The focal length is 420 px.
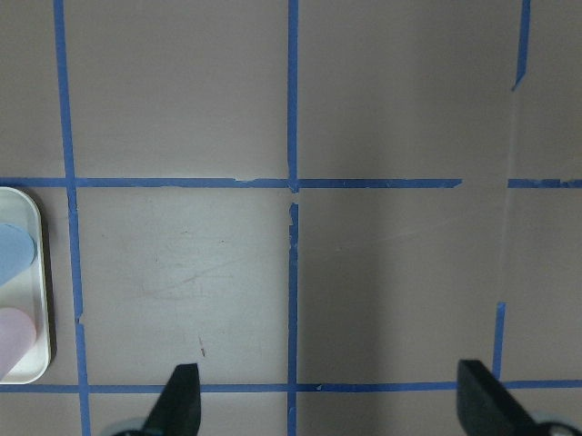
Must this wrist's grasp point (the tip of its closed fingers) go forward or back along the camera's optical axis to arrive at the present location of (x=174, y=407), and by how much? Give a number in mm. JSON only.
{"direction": "back", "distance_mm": 43}

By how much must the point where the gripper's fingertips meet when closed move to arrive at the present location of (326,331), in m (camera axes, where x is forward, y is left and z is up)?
(0.328, -0.026, -0.073)

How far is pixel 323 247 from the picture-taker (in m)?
0.474

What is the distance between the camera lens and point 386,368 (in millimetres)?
496

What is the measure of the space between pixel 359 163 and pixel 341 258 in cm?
10.8

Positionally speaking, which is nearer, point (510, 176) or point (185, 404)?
point (185, 404)

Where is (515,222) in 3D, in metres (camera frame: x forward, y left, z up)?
(0.476, -0.250, -0.003)

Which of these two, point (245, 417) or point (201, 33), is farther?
point (245, 417)

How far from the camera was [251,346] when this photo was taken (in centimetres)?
48.9

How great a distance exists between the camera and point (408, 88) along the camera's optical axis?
45.2cm

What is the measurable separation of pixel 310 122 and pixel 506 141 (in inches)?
8.50

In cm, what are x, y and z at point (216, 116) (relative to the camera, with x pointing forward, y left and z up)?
(45.2, 8.2, 11.0)

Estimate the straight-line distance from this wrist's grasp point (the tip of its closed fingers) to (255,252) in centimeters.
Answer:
31.9

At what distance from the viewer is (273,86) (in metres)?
0.449

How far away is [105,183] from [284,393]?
315 mm

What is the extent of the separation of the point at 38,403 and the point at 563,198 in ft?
2.127

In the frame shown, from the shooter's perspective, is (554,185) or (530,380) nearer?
(554,185)

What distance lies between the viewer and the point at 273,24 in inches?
17.32

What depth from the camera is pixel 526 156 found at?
0.465 meters

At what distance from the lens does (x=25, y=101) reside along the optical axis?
1.458 ft

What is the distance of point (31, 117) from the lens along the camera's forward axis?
447 millimetres

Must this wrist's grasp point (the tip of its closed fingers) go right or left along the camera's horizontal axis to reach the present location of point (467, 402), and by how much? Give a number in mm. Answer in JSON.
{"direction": "right", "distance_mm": 44}

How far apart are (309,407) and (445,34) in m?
0.446

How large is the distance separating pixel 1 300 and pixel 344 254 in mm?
388

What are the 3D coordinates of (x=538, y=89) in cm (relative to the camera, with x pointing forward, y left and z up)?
(45.6, -26.6, 14.1)

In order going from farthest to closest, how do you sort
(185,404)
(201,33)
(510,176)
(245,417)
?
(245,417)
(510,176)
(201,33)
(185,404)

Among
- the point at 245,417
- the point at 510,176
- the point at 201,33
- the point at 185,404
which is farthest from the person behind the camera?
the point at 245,417
